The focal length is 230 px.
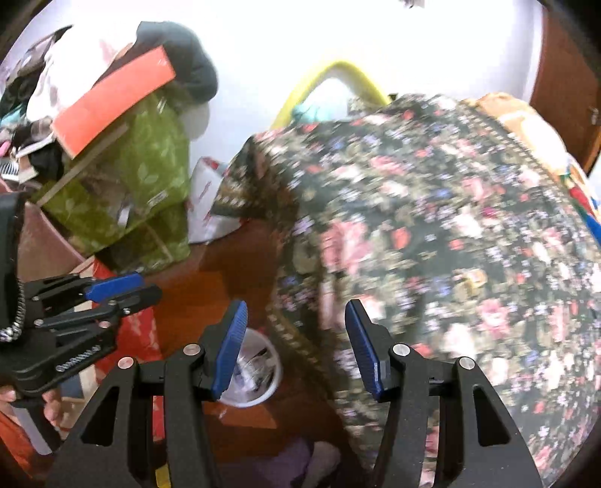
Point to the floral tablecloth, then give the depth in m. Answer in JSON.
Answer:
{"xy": [451, 225], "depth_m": 0.267}

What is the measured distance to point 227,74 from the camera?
687 millimetres

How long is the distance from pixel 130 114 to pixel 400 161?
520 mm

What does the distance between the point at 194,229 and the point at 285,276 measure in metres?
0.665

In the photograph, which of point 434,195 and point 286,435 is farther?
point 286,435

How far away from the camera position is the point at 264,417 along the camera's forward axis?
20.78 inches

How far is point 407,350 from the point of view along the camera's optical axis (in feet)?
0.238

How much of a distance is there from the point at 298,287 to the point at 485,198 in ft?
1.082

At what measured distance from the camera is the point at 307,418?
51.8 centimetres

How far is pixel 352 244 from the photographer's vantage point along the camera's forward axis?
23.7cm

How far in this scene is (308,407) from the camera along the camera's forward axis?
0.537 m

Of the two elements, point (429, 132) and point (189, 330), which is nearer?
point (429, 132)

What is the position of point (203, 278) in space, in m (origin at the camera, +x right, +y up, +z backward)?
(-0.327, -0.111, -0.802)

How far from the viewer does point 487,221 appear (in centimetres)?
26.3

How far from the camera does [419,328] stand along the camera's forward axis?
0.203 meters

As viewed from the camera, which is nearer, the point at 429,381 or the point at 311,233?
the point at 429,381

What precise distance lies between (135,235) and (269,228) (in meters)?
0.566

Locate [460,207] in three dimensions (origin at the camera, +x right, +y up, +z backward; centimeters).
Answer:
(24.3, 6.0, -26.8)
